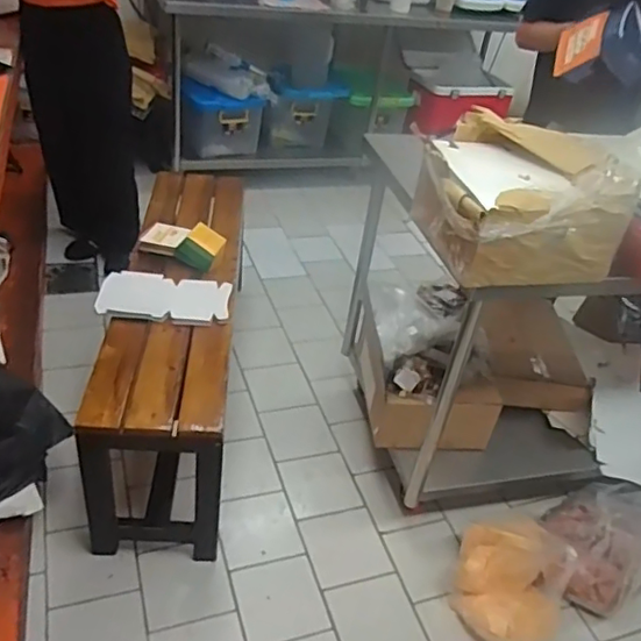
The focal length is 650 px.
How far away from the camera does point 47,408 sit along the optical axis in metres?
1.698

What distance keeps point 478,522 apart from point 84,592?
0.985 meters

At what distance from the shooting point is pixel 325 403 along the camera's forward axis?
6.733ft

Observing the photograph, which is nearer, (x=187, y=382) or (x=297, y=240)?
(x=187, y=382)

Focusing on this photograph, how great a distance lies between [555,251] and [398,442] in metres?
0.673

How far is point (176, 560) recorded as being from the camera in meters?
1.585

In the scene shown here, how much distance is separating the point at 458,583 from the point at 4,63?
70.50 inches

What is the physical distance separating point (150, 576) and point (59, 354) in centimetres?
81.4

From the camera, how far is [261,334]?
7.440ft

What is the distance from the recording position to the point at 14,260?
7.034ft

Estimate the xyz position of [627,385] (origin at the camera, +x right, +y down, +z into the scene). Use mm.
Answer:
(946, 201, 1998)

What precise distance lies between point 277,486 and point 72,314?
912mm

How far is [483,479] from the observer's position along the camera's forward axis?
1.786 m

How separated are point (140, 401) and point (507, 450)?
1040 millimetres

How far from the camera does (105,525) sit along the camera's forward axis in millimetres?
1504

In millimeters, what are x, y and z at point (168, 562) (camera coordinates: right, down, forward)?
(-370, 587, 1583)

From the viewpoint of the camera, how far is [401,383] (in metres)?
1.704

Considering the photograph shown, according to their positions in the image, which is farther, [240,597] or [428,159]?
[240,597]

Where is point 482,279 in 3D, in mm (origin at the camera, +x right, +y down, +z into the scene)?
(290, -73, 1165)

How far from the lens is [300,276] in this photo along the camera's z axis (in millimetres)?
2624

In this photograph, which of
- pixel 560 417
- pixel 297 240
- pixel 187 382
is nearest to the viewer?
pixel 187 382

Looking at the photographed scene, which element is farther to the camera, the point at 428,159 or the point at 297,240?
the point at 297,240

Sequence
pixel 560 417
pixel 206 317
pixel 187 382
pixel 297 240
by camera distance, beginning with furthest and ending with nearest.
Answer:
pixel 297 240 > pixel 560 417 > pixel 206 317 > pixel 187 382
